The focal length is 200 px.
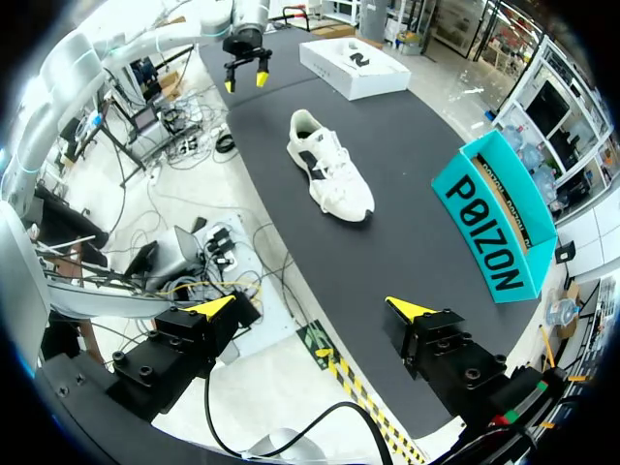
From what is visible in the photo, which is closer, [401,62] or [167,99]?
[167,99]

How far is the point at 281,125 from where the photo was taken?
0.556 meters

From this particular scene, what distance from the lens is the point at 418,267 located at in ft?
1.371

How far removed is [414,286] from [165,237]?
1.145 m

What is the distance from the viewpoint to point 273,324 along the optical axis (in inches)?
38.84

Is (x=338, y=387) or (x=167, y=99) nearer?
(x=338, y=387)

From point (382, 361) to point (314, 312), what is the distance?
78.1 centimetres

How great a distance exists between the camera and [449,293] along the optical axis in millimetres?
394

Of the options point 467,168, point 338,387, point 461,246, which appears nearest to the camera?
point 467,168

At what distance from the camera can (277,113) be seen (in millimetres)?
574

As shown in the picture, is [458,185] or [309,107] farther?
[309,107]

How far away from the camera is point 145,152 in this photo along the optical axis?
139.0 cm

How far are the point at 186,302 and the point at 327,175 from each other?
986 millimetres

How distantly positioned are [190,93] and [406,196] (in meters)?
2.554

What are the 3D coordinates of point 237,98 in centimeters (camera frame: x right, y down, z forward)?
(-27.6, -48.5, 61.9)

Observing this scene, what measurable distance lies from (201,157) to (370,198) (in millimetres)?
1574

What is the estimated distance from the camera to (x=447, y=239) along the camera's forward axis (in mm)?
435

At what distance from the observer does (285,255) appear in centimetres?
120.6

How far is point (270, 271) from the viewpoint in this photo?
117.5 centimetres

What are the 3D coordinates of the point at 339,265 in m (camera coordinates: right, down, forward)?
(0.059, 0.080, 0.427)

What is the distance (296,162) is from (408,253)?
34.4 centimetres

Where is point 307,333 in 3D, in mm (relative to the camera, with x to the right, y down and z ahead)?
(-24, 604, 1066)

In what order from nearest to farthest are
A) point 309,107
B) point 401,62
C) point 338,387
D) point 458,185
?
point 458,185 < point 309,107 < point 338,387 < point 401,62
